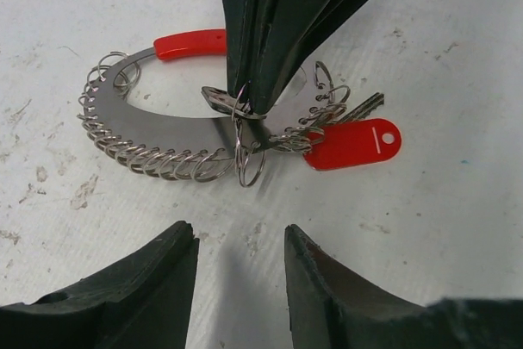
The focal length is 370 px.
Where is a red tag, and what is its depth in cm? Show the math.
Pixel: (360, 143)
Edges: (311, 151), (400, 136)
Size in pixels = sqrt((400 - 311)^2 + (151 - 136)^2) = 90 px
Actual size ≈ 4.5 cm
Distance = focal length * actual size / size in pixels = 370 * 4.5 / 90 = 18.5 cm
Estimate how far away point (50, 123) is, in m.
0.225
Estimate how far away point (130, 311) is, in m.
0.073
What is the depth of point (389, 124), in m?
0.187
